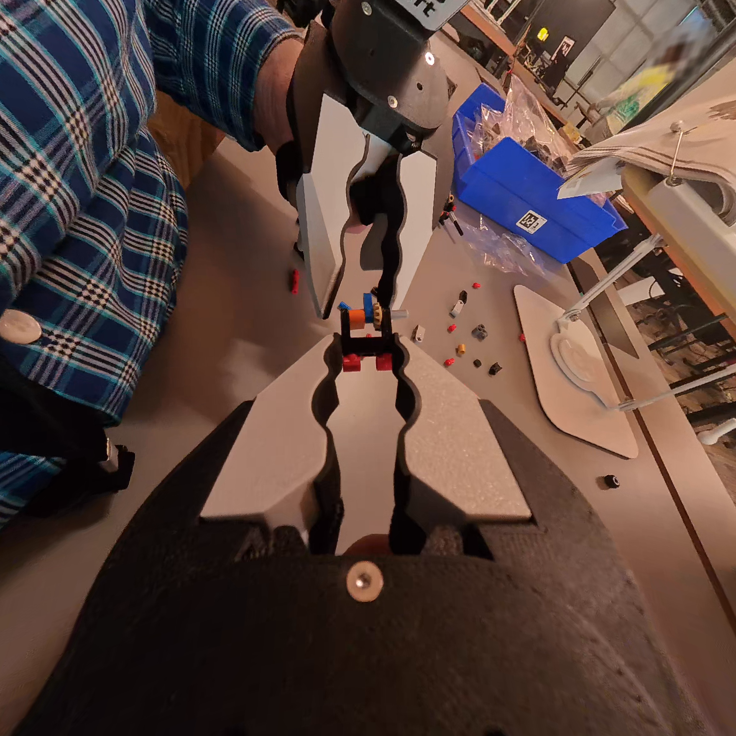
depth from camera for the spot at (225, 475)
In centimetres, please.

7.1 centimetres.

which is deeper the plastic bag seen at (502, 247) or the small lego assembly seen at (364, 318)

The plastic bag.

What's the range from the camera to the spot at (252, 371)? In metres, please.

0.203 metres.

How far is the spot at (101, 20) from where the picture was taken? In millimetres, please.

88 millimetres.

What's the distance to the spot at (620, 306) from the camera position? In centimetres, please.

64.7 centimetres.

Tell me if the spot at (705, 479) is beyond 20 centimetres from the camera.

Yes.

